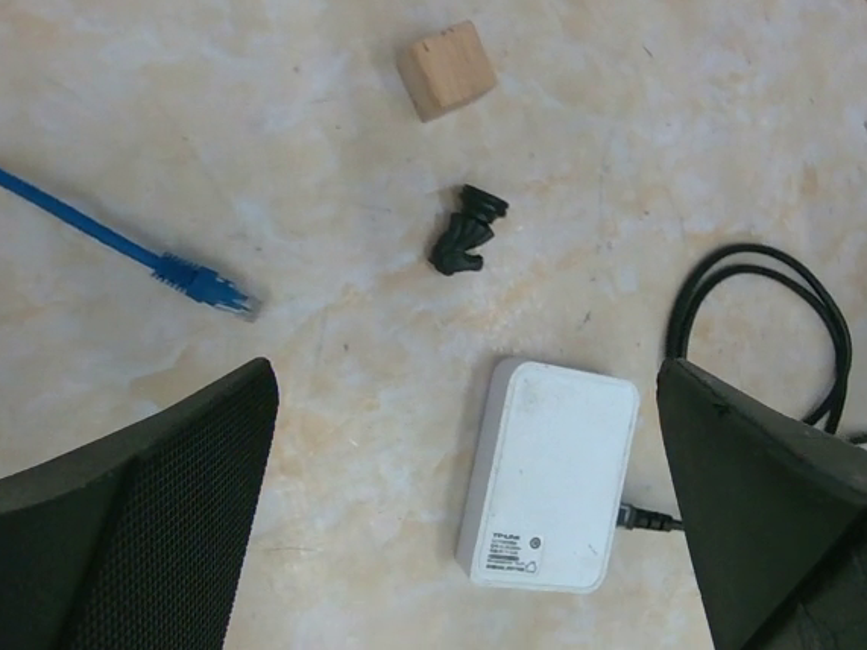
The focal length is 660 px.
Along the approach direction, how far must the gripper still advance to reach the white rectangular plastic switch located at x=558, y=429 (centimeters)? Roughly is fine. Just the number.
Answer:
7
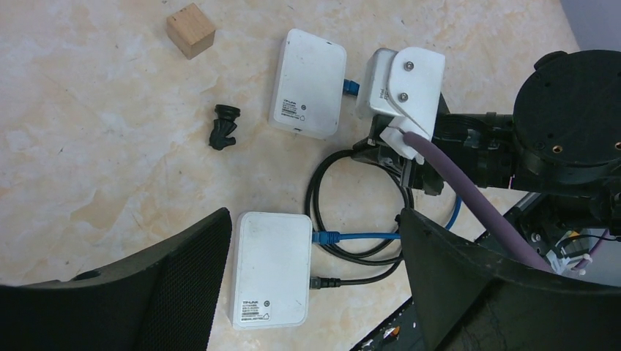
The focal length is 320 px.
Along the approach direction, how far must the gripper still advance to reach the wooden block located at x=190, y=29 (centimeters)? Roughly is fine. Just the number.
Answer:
19
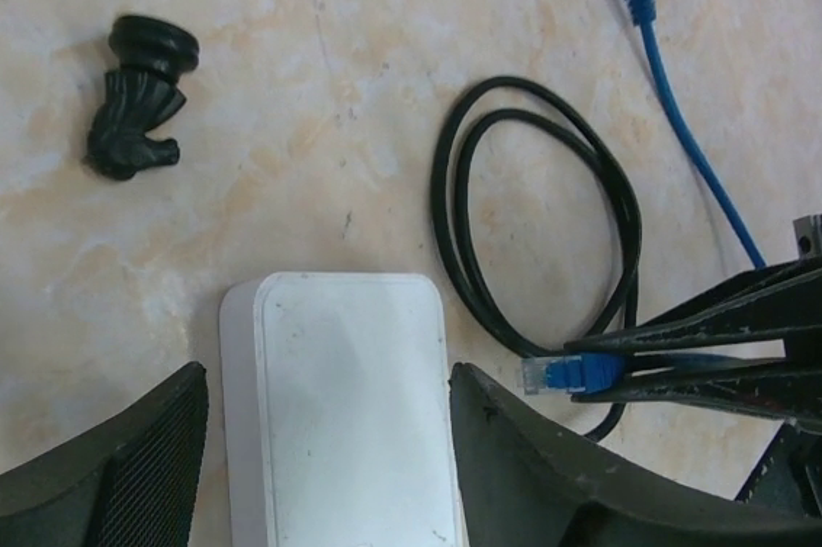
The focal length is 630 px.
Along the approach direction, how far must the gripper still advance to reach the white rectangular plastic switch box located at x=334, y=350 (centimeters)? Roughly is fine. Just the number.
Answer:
2
